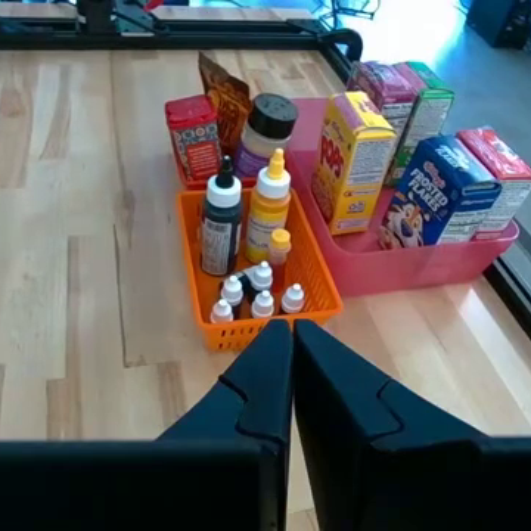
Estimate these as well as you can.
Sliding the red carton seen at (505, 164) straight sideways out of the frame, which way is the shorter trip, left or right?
Right.
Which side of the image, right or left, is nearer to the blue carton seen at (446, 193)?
Right.
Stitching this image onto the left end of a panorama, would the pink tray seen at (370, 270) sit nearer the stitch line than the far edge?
Yes.
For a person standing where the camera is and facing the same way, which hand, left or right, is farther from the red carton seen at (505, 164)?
Left.
